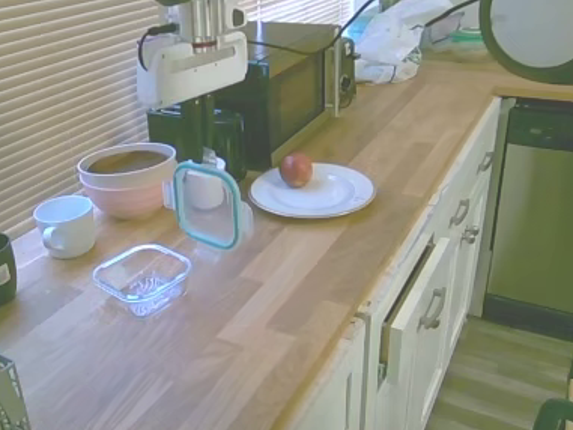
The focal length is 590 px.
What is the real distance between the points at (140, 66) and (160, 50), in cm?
3.4
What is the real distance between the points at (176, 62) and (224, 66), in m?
0.099
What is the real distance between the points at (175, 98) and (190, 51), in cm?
6.4
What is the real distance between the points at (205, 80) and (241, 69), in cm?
8.4
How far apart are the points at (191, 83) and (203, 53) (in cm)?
4.6
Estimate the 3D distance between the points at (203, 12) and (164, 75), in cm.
9.3
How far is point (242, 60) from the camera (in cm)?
86.0
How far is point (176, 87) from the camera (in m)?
0.757
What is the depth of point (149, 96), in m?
0.737
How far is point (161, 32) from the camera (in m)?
0.733
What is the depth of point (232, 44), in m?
0.837
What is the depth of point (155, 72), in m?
0.723
